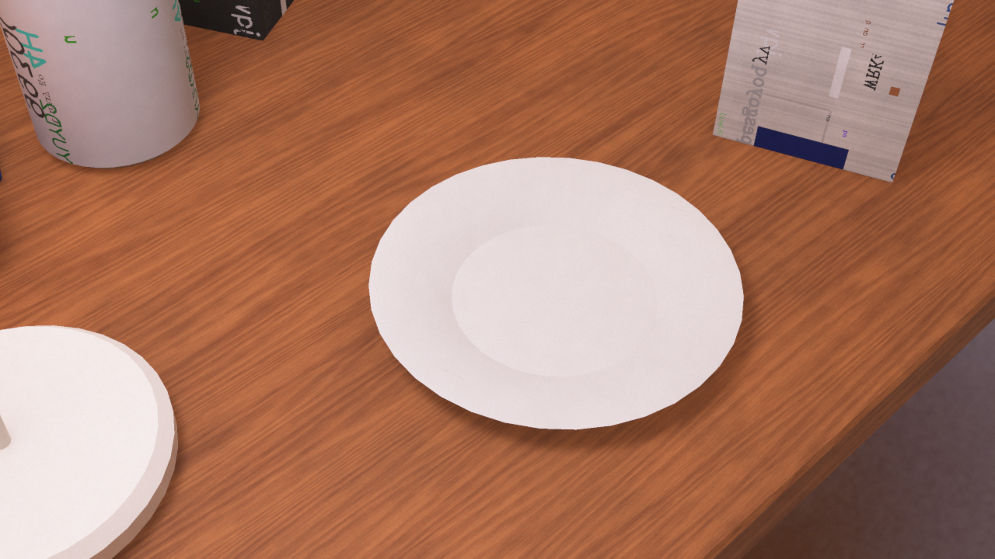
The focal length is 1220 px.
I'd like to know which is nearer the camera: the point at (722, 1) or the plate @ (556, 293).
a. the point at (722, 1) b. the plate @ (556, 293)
b.

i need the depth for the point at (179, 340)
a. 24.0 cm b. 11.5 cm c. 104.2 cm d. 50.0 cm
d.

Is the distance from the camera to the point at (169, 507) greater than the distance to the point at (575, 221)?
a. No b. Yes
a.

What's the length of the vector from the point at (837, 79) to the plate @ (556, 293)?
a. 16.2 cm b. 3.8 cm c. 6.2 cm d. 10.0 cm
a.

